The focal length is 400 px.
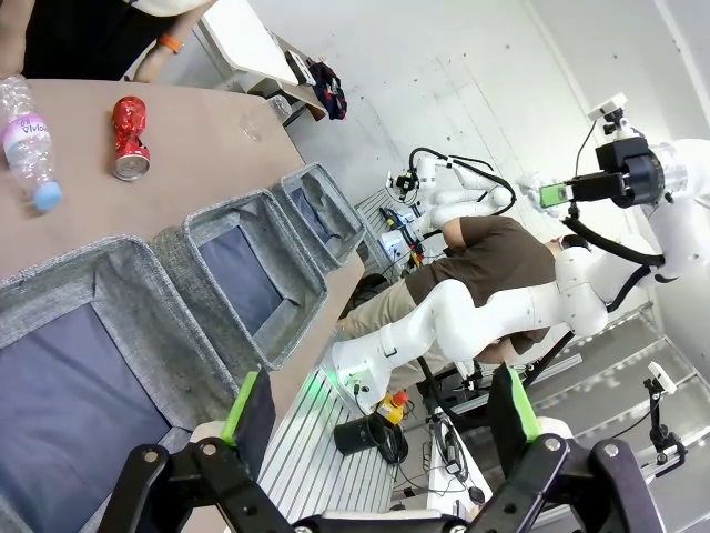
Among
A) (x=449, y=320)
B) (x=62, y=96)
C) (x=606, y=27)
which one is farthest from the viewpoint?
(x=606, y=27)

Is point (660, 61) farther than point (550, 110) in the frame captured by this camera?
No

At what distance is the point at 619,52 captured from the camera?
2.199 m

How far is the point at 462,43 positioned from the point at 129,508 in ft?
12.464

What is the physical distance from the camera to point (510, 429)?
0.111 metres

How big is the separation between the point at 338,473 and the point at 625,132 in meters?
0.870

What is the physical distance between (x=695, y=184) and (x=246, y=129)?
0.906 m

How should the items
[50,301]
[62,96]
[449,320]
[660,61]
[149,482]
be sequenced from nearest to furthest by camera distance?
[149,482], [50,301], [62,96], [449,320], [660,61]

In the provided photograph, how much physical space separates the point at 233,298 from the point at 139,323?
0.202 metres

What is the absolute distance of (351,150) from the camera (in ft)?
11.609

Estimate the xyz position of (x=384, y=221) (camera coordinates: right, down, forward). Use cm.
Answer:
(15.7, -31.1, 246.0)

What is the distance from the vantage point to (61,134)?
39.0 centimetres

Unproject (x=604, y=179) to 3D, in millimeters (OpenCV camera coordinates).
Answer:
(294, -111, 413)

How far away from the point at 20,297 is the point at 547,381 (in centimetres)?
403.3

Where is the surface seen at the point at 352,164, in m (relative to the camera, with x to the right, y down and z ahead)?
(-0.060, -0.975, 3.582)

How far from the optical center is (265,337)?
0.610 m

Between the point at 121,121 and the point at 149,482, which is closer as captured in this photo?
the point at 149,482

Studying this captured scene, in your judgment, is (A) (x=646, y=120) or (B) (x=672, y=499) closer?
(B) (x=672, y=499)

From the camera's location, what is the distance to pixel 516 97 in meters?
3.174

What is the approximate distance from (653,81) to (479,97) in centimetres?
158.2

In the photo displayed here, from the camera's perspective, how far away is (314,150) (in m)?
3.577

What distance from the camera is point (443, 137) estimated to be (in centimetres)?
339.8

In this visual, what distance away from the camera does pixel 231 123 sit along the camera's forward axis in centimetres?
83.0
